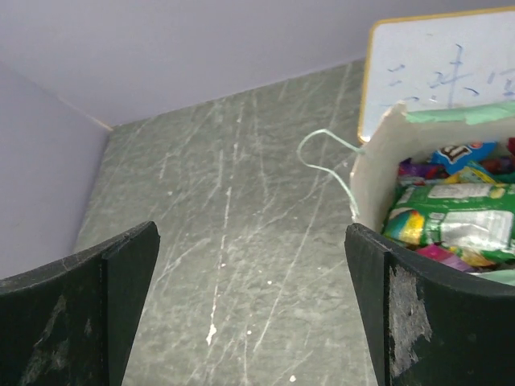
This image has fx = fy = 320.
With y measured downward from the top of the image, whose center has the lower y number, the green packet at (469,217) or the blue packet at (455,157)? the blue packet
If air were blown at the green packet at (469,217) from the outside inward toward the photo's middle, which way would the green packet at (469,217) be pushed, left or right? left
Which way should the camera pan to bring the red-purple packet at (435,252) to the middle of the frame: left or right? right
